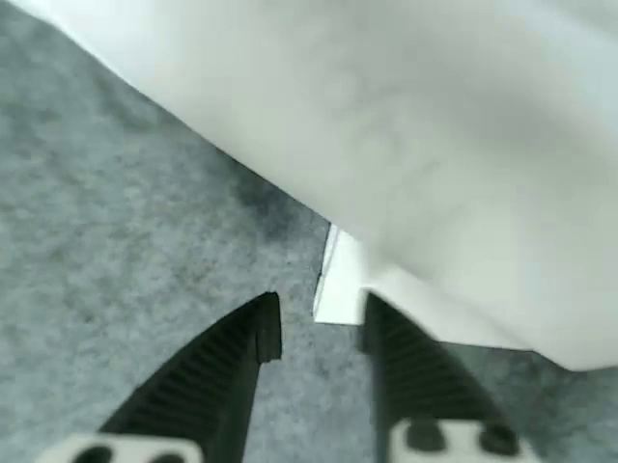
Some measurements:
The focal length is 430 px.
As far as I can tell, the white shirt near (406, 146) is 12 cm from the camera.
As far as I can tell, the point at (43, 149) is 12 cm from the camera.
As far as I can tell, the point at (138, 129) is 12 cm from the camera.
As far as I can tell, the point at (421, 72) is 12 cm from the camera.
As far as I can tell, the point at (264, 339) is 12 cm from the camera.
As far as I can tell, the point at (365, 419) is 17 cm from the camera.
